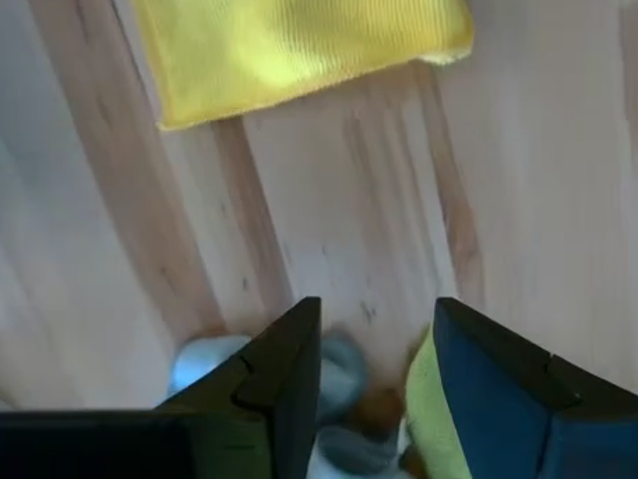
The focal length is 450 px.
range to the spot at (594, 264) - 23 cm
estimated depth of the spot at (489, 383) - 8 cm
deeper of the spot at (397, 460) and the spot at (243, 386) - the spot at (397, 460)
